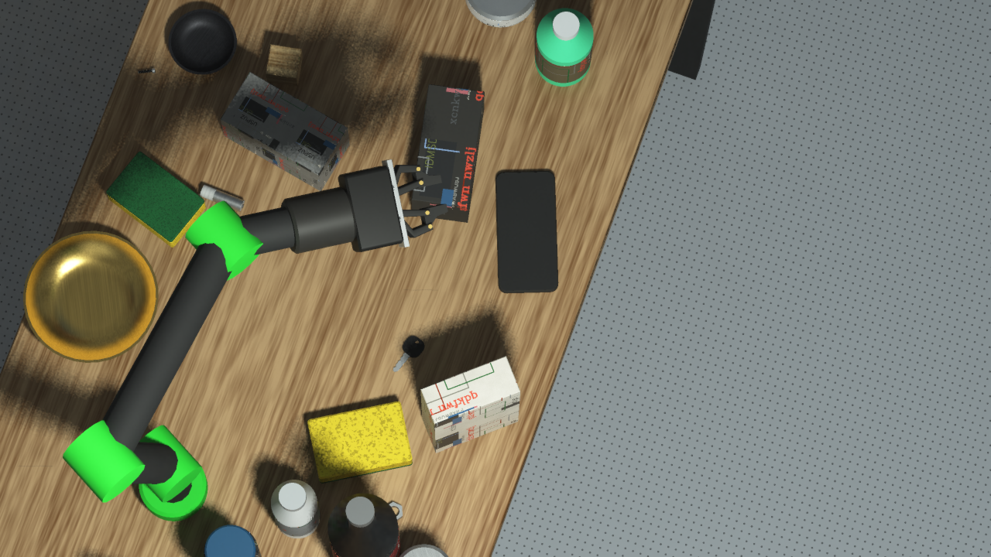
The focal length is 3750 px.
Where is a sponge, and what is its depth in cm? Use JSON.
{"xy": [360, 442], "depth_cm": 421.4}
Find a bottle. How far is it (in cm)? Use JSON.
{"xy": [564, 47], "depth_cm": 423.2}
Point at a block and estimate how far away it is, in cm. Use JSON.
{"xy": [284, 65], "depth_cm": 430.9}
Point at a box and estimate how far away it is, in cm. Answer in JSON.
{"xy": [470, 404], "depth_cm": 407.7}
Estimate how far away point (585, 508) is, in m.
4.955
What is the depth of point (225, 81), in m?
4.341
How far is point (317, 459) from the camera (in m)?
4.210
